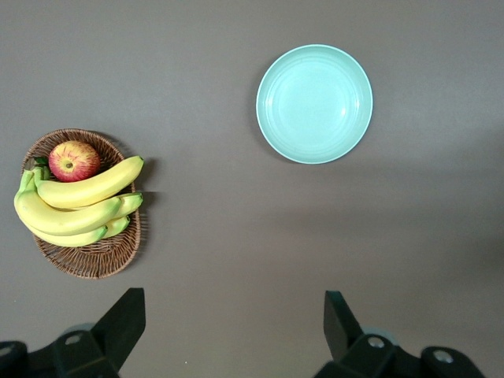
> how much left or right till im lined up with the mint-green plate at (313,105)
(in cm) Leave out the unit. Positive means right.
11.5
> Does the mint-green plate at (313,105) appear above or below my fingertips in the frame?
above
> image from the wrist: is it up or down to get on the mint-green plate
up
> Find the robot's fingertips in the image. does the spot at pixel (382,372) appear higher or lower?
lower
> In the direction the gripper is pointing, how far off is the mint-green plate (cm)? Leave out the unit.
39.4
